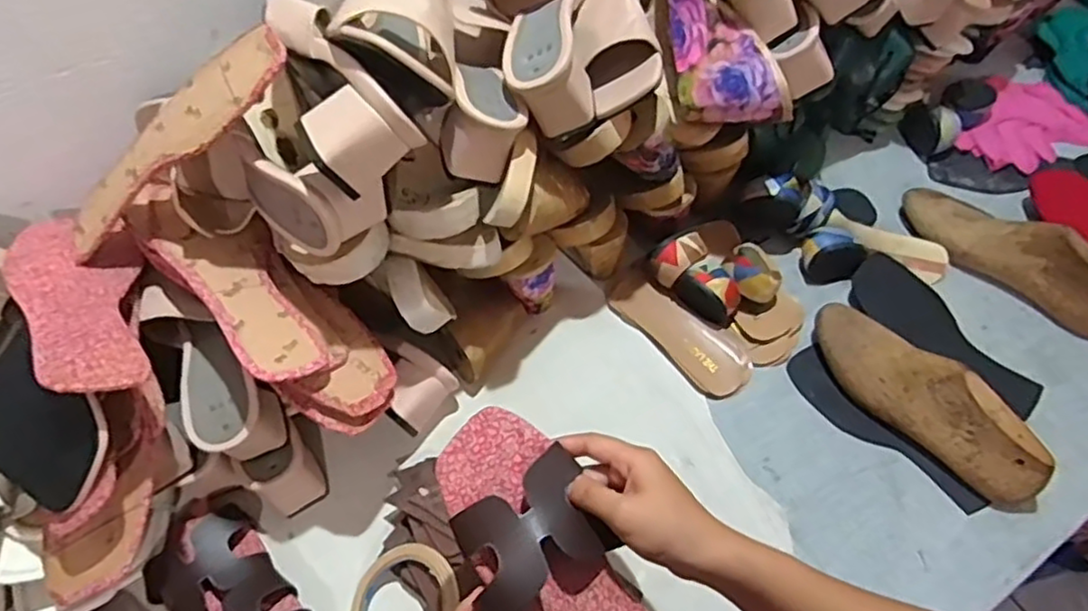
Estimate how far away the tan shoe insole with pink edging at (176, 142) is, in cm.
49.6
